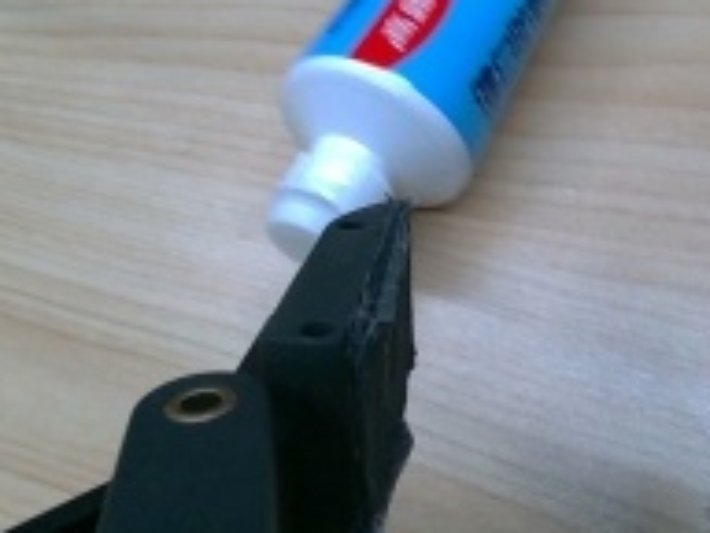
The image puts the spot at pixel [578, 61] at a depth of 17.3 centimeters.
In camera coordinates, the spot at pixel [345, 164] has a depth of 13.6 centimeters.
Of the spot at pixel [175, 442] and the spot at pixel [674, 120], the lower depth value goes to the spot at pixel [175, 442].
